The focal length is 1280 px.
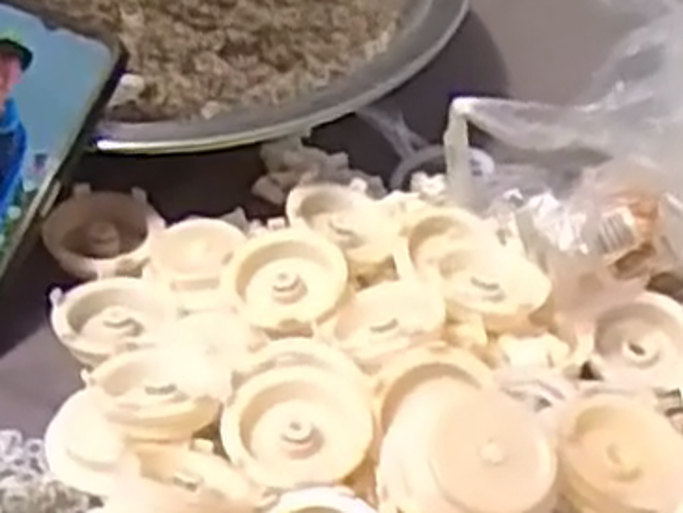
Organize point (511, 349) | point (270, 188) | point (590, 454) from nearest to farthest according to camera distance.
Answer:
1. point (590, 454)
2. point (511, 349)
3. point (270, 188)

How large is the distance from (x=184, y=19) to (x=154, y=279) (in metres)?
0.167

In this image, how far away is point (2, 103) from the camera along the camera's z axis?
55.4cm

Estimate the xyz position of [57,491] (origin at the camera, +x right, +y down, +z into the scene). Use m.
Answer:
(-0.109, 0.090, 0.483)

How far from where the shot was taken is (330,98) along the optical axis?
1.863ft

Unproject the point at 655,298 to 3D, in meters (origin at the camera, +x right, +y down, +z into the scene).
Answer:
(0.139, 0.019, 0.575)

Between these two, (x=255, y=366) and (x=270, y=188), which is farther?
(x=270, y=188)

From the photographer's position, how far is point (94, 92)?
545 millimetres

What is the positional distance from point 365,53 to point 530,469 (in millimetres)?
271

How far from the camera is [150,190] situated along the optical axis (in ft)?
2.032

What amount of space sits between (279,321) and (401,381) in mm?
77

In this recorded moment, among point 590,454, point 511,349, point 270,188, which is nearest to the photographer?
point 590,454

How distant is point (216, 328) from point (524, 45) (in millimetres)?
402

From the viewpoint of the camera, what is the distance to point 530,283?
0.564 m

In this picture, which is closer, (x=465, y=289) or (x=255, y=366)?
(x=255, y=366)

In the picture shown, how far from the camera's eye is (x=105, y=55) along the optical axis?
0.544 m

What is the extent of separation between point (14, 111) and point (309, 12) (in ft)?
0.610

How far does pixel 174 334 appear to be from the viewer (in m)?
0.536

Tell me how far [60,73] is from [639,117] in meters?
0.243

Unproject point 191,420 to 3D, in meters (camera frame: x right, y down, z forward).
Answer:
(-0.055, 0.060, 0.468)

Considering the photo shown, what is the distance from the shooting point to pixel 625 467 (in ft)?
1.586

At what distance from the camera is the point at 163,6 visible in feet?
2.215

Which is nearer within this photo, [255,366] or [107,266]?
[255,366]
